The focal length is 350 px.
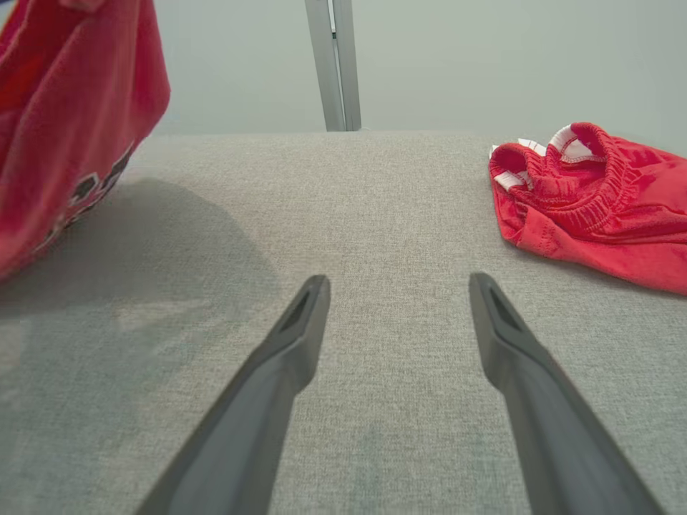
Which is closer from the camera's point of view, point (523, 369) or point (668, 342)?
point (523, 369)

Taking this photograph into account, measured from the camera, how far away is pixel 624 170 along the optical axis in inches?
8.05

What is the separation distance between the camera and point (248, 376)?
7.4cm

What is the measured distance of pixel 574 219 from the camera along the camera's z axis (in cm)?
19.5

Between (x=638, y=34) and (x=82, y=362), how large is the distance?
783mm

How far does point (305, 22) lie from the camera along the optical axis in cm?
56.6

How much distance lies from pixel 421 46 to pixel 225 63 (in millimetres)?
337

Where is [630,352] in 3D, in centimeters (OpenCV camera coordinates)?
(14.6, 4.9, 16.1)

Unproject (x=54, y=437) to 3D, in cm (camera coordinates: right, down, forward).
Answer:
(-13.1, 8.2, 16.9)

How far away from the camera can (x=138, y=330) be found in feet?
0.666

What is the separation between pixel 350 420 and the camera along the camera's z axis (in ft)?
0.514

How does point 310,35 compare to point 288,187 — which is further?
point 310,35

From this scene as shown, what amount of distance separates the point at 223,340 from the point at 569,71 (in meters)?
0.668

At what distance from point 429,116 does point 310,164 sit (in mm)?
408

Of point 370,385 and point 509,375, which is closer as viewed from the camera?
point 509,375

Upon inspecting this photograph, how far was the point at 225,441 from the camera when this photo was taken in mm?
62

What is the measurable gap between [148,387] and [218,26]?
60.8cm

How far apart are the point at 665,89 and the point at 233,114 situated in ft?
2.550

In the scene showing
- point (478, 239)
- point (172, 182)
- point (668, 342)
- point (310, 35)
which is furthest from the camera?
point (310, 35)

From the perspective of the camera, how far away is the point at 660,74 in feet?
1.688

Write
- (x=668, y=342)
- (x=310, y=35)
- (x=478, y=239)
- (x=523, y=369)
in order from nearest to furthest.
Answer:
(x=523, y=369)
(x=668, y=342)
(x=478, y=239)
(x=310, y=35)

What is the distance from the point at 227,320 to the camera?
0.201 m

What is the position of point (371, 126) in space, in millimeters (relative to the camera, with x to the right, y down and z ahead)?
(54, -251, 667)
